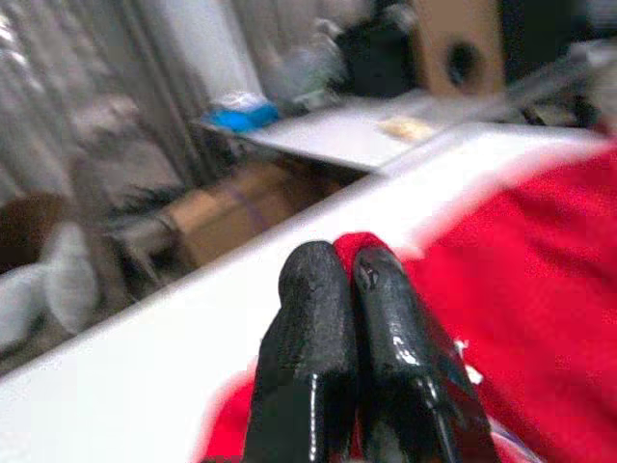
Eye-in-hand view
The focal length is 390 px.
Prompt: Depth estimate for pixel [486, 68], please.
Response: 810 millimetres.

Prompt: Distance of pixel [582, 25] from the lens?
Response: 862 millimetres.

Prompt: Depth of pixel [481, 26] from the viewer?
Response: 785 millimetres.

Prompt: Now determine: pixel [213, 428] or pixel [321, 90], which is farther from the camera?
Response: Pixel [321, 90].

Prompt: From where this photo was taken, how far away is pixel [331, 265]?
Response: 77 millimetres.

